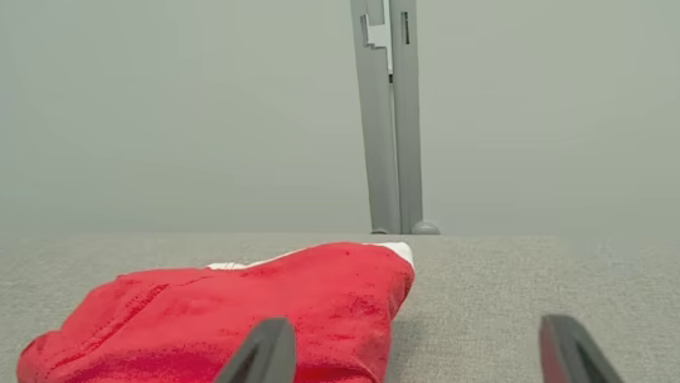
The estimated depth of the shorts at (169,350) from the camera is 26.2 cm.
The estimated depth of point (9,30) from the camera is 86.2 cm.
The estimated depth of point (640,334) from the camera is 32.5 cm.
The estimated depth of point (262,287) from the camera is 31.1 cm.
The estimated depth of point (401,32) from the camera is 75.6 cm.
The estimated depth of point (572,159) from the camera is 75.3 cm.
